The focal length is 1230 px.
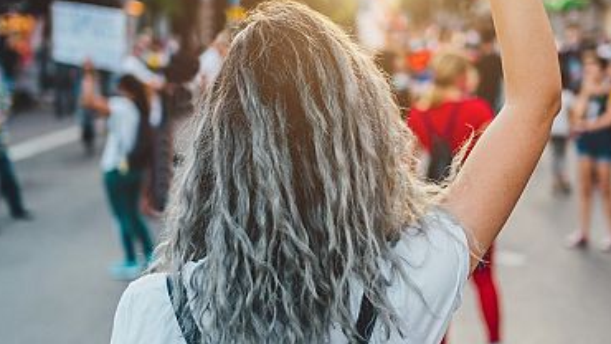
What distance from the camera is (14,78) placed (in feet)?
116

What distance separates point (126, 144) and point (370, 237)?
832 cm

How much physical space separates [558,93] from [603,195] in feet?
30.1

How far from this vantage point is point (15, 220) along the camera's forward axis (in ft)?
44.4

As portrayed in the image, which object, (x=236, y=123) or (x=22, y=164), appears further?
(x=22, y=164)

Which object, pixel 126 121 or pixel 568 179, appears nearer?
pixel 126 121

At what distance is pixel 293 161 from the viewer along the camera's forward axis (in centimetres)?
175

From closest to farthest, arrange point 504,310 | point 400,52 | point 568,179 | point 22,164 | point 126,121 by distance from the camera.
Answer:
point 504,310 < point 126,121 < point 568,179 < point 22,164 < point 400,52

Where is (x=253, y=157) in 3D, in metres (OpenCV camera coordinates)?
(-0.07, -0.02, 1.75)

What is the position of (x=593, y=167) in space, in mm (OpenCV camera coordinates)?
(2590, -38, 10930)

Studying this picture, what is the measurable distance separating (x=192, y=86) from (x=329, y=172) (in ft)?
21.4

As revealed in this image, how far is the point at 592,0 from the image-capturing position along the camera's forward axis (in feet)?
208

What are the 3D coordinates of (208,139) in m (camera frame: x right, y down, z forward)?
(-0.14, -0.05, 1.81)

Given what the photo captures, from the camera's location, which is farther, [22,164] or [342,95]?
[22,164]

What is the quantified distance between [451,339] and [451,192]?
5.78 metres

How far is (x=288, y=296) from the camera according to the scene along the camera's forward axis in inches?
66.2

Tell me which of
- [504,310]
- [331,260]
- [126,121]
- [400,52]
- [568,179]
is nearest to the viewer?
[331,260]

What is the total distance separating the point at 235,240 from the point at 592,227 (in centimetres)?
1101

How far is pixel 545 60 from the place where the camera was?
6.25 feet

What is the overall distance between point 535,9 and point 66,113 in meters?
31.7

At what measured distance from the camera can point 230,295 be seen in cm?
170

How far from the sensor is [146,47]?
1602 centimetres

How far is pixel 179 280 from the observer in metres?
1.76
